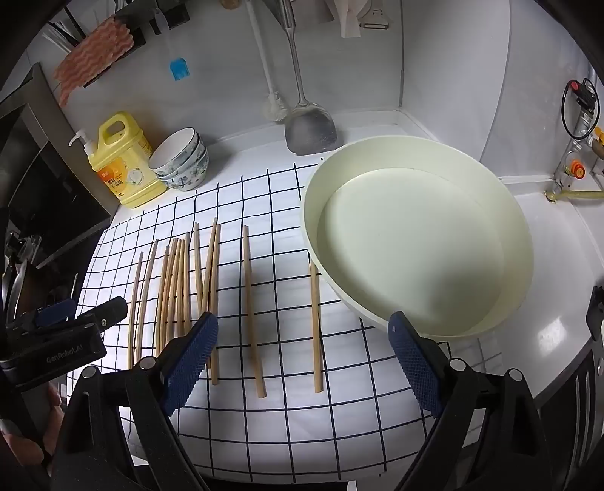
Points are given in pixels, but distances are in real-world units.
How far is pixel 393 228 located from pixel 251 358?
0.765 feet

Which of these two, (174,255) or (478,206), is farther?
(174,255)

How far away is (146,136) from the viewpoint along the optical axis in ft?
1.25

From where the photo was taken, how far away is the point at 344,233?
284 mm

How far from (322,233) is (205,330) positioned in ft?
0.69

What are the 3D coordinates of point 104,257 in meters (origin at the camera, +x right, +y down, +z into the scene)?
(-0.440, 0.001, 0.373)

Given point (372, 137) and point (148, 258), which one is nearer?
point (372, 137)

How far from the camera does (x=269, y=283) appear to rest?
0.957 ft

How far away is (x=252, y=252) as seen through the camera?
320 millimetres

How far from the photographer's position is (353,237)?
0.917ft

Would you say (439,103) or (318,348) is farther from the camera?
(439,103)

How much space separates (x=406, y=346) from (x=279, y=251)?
243 millimetres

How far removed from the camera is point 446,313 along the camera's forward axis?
0.21 meters

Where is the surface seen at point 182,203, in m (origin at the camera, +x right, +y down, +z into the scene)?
(-0.229, -0.102, 0.391)

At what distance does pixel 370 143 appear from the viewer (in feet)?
0.98

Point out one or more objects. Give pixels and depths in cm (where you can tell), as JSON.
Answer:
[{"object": "wide cream bowl", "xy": [415, 242], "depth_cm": 26.2}, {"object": "gas valve", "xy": [576, 170]}]

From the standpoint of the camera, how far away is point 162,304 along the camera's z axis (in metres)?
0.29

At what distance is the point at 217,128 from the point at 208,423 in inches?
20.64
